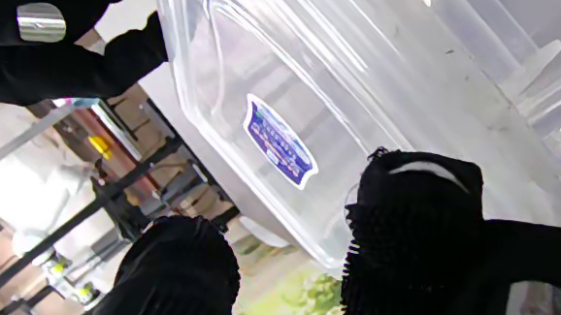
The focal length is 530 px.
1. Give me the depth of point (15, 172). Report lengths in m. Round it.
Approximately 2.22 metres.
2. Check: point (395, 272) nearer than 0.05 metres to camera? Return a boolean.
False
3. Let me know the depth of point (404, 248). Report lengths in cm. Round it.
Approximately 9 centimetres.
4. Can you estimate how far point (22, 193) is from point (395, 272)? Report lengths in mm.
Approximately 2323 millimetres.
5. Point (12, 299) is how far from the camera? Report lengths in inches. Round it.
Approximately 71 inches.
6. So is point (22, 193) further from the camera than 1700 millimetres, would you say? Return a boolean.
True
